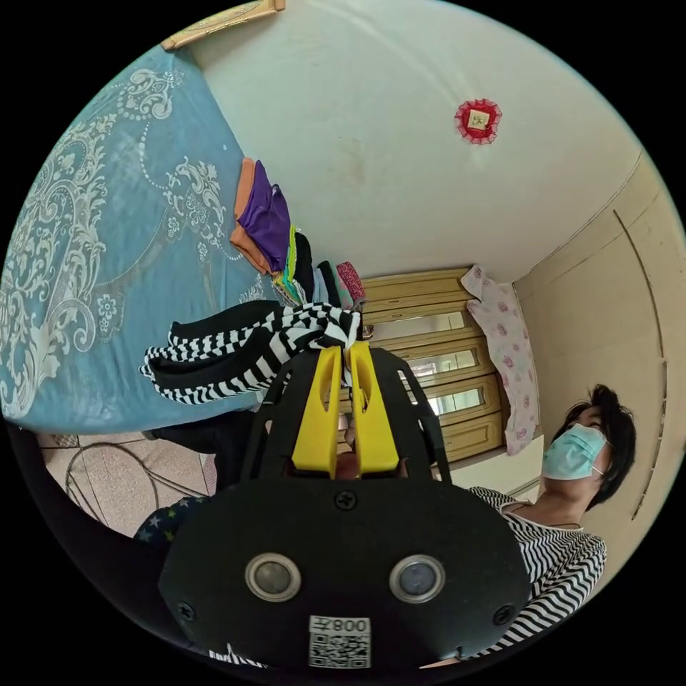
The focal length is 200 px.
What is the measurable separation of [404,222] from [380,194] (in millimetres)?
395

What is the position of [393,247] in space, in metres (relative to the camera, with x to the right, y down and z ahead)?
(0.477, -1.011, 1.803)

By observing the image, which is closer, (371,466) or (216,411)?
(371,466)

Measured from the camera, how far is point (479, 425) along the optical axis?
2052 millimetres

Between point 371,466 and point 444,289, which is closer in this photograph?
point 371,466

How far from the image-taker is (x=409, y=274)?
2.285 meters

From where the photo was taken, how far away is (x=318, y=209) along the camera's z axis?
123.8 centimetres

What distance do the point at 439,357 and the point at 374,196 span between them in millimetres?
1795

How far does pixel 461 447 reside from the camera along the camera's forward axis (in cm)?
205.6

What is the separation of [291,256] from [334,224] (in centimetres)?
62.6

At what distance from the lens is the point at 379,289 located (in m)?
2.325

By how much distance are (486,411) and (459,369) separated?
684mm

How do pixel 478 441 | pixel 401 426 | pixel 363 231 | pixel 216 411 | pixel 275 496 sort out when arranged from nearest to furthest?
pixel 275 496 < pixel 401 426 < pixel 216 411 < pixel 363 231 < pixel 478 441

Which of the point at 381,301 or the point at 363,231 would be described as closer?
the point at 363,231

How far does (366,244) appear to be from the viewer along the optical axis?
1706mm

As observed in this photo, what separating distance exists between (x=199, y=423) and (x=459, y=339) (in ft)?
8.088

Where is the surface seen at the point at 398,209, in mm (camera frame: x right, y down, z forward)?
(418, -1099, 1319)

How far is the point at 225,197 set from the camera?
0.603 m

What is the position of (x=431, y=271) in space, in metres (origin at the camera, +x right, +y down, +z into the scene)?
(1.085, -0.973, 2.261)

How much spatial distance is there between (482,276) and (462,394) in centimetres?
147.2

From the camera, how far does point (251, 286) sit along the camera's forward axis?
2.717 feet

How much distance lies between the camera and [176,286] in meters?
0.394

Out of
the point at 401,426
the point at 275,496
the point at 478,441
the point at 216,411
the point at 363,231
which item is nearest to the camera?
the point at 275,496
